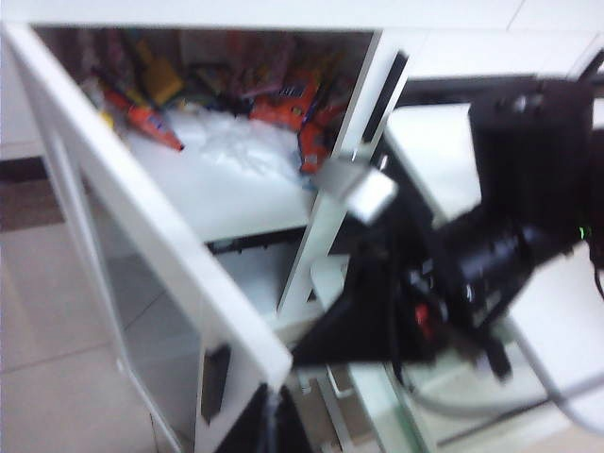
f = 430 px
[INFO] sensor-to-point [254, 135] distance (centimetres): 90.5
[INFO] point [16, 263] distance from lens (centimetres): 115.8
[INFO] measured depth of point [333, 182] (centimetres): 24.0
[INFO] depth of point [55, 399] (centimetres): 98.6
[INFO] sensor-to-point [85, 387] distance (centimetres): 101.6
